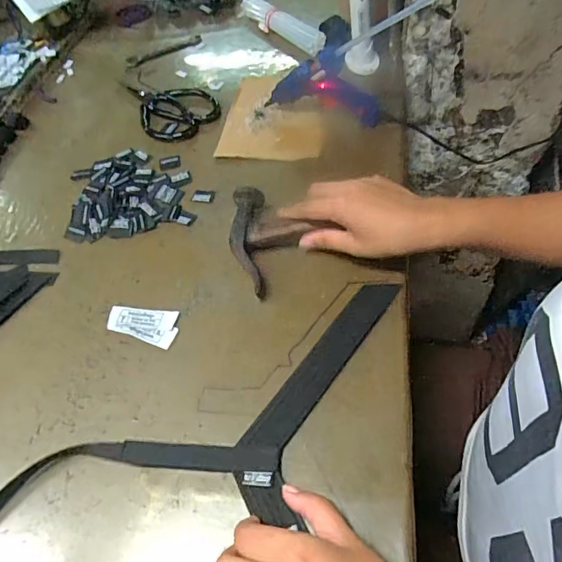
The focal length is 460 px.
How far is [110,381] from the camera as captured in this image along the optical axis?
41.6cm

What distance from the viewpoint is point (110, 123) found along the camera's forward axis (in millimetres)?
634

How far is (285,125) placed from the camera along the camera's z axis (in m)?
0.585

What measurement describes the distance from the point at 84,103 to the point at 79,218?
0.259 m

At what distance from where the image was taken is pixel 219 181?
1.774 feet

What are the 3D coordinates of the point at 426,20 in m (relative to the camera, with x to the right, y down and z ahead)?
(0.181, -0.324, 0.541)

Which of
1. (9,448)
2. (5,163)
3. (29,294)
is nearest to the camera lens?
(9,448)

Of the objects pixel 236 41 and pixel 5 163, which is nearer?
pixel 5 163

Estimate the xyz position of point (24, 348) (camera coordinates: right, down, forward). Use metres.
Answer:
(-0.231, 0.059, 0.445)

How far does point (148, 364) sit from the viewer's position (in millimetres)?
423

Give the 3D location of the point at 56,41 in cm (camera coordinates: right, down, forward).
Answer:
(-36.3, -39.3, 75.1)

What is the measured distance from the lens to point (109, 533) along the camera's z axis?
1.151ft

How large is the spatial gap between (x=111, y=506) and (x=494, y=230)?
36.6 centimetres

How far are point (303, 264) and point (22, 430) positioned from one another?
0.901 ft

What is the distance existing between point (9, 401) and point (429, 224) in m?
0.386

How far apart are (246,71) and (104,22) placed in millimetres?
373

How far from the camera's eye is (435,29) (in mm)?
538

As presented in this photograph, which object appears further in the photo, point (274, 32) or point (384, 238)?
point (274, 32)

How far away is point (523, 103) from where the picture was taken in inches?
22.47

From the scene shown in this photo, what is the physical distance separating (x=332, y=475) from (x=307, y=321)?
0.132 m

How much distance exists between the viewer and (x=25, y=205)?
54.9 centimetres

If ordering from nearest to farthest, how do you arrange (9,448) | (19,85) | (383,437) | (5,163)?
(383,437)
(9,448)
(5,163)
(19,85)

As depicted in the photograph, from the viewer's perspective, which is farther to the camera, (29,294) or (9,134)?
(9,134)
